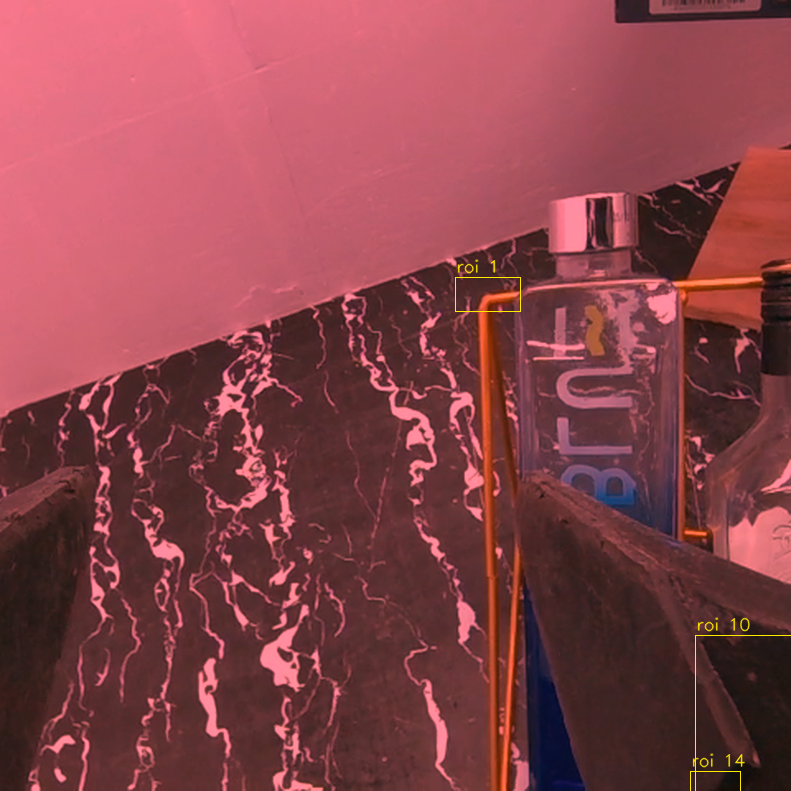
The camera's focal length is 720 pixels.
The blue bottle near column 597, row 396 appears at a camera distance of 28.3 cm.
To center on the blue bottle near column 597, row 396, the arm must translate right.
